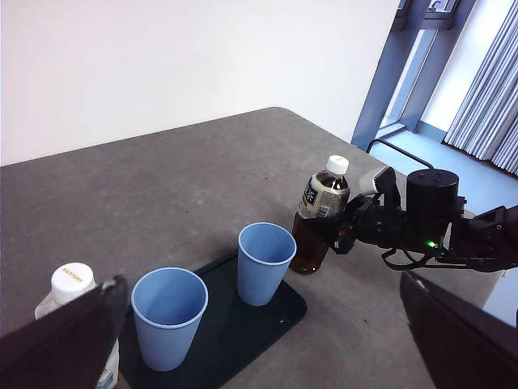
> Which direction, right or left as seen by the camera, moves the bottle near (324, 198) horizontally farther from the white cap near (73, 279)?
right
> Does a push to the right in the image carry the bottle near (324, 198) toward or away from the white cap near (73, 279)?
away from
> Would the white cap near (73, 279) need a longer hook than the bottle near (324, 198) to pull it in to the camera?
no
